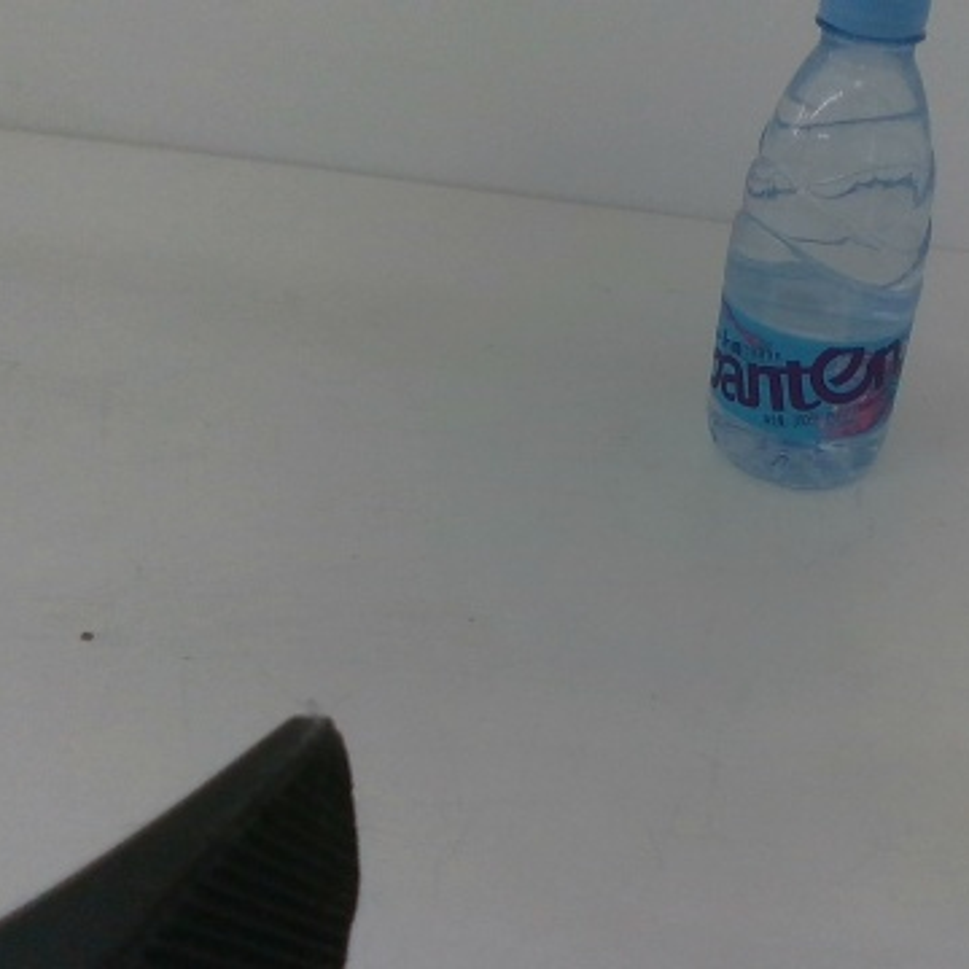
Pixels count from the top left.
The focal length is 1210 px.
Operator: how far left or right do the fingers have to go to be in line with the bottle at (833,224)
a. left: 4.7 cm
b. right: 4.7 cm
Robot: b.
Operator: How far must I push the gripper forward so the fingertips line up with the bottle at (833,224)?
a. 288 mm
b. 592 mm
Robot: a.
